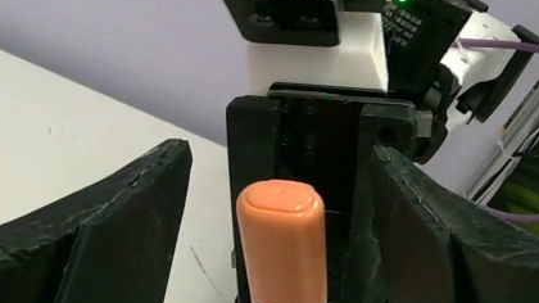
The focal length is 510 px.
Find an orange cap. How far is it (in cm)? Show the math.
Position in the image: (281, 225)
Edge pixels: (243, 248), (325, 245)
Size in the image = √((325 - 243)² + (248 - 245)²) = 82 px
Physical size ≈ 2.3 cm
Distance from the camera = focal length × physical size / size in the image = 510 × 2.3 / 82 = 14.3 cm
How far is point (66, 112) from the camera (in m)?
0.742
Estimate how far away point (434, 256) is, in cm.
7.9
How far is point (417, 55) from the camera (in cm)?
26.2
